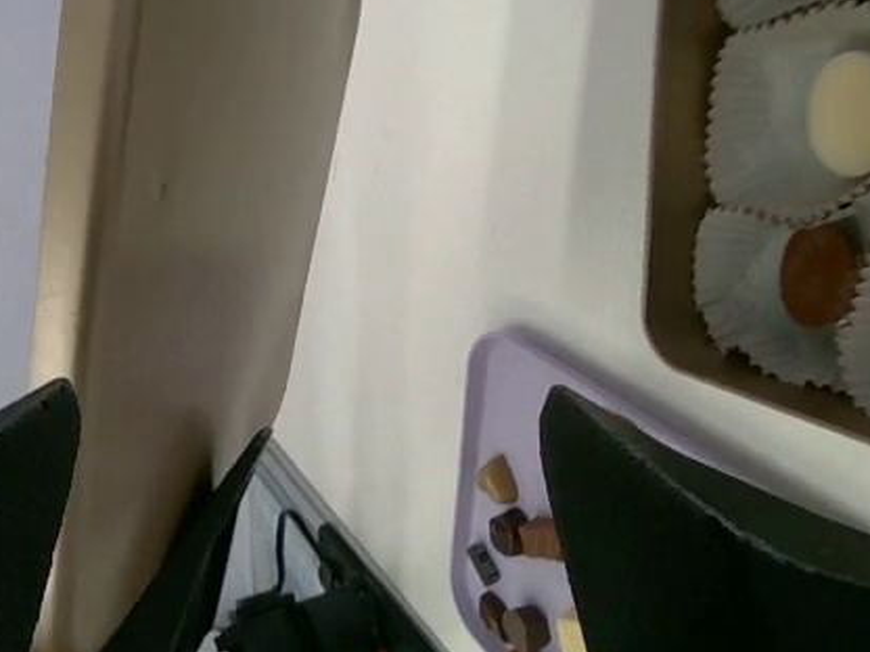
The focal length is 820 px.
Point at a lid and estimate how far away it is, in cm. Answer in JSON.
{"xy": [210, 9], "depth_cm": 17.1}
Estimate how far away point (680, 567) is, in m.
0.091
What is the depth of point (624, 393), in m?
0.393
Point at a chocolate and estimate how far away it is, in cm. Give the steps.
Position in the image: (818, 268)
Opposite edges: (819, 226), (819, 327)
Apparent size = 327 - 226 = 101 px
Actual size ≈ 3.4 cm
Distance = focal length × actual size / apparent size = 820 × 3.4 / 101 = 27.6 cm
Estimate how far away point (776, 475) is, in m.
0.323
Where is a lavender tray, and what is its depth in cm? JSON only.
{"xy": [513, 373], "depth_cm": 46.9}
